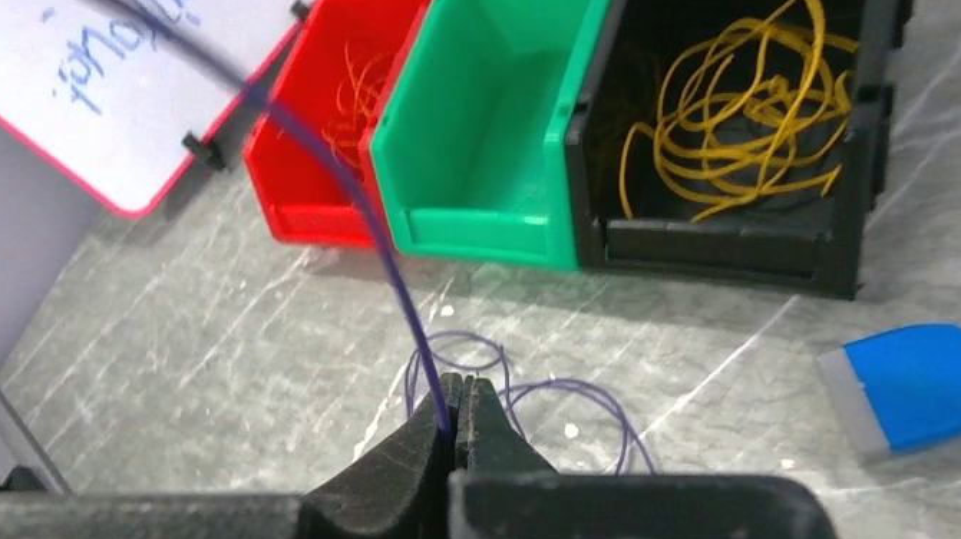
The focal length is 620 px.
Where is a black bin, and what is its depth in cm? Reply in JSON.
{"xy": [785, 241], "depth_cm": 24.7}
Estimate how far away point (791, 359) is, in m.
0.271
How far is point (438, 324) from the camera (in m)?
0.377
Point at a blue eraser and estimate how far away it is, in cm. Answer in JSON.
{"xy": [911, 377], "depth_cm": 22.7}
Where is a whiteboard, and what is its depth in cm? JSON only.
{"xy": [70, 72], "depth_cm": 53.4}
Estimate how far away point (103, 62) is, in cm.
53.6
